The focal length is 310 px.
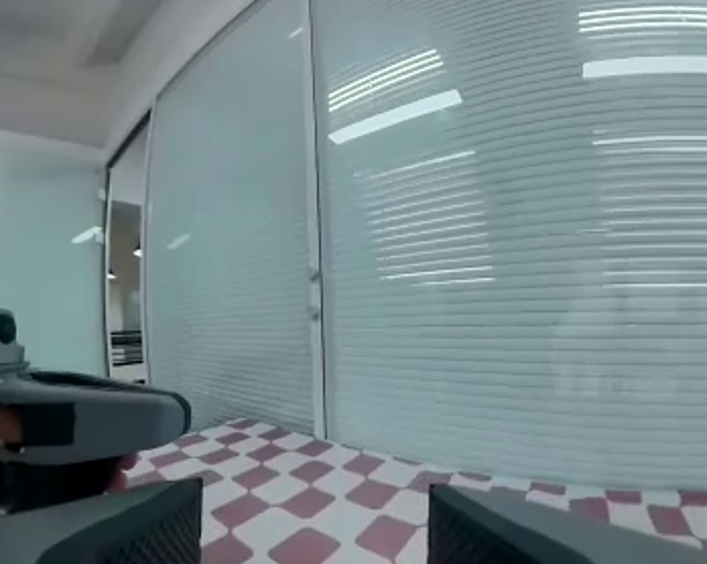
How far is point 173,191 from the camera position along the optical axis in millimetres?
1348

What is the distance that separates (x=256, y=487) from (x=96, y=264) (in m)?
2.60

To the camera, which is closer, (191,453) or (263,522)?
(263,522)

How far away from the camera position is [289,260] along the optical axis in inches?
34.64

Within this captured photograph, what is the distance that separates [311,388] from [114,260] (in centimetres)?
248.4

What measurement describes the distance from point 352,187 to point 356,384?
498 millimetres

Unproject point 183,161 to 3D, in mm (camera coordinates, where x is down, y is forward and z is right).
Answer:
(-598, 1318, -777)

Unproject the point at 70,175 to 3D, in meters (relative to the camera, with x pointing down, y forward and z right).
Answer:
(-1.004, 1.942, -2.281)

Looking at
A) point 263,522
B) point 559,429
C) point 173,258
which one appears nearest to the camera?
point 263,522

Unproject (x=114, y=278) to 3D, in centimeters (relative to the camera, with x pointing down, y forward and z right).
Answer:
(-10.2, 224.1, -205.3)

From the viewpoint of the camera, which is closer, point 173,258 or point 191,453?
point 191,453

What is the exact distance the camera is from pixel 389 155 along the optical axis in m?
0.75

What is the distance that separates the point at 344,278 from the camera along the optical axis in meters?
0.78

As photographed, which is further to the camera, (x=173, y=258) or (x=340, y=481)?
(x=173, y=258)

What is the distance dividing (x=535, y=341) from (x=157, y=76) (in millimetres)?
2491

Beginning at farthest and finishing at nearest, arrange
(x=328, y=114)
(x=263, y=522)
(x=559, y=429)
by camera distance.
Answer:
(x=328, y=114)
(x=559, y=429)
(x=263, y=522)

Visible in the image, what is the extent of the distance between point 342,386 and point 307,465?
0.713 ft

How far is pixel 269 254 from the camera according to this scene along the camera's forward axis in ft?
3.05

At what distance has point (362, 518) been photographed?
0.41m

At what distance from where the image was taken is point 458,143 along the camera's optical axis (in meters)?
0.67

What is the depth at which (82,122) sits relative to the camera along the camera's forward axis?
2.03 m

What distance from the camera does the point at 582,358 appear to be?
499mm

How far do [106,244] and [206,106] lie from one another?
1.75 m
